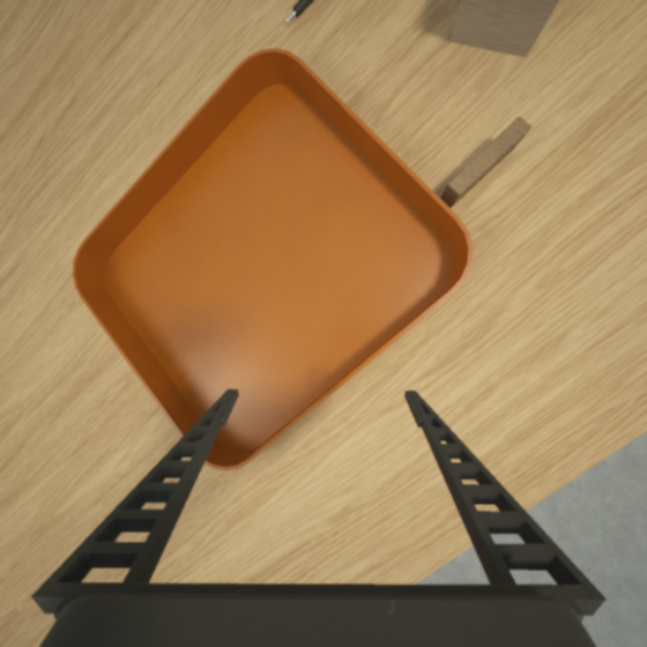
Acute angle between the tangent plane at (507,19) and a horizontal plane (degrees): 90 degrees
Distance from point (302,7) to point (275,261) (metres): 0.288 meters
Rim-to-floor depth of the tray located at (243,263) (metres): 0.036 meters
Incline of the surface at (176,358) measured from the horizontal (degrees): 0 degrees
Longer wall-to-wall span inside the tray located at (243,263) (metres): 0.352 meters
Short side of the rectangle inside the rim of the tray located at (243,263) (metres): 0.316 meters
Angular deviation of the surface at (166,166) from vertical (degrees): 0 degrees
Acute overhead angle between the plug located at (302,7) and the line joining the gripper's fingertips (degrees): 39 degrees
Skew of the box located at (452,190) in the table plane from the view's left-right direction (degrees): 43 degrees
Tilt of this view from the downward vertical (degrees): 11 degrees
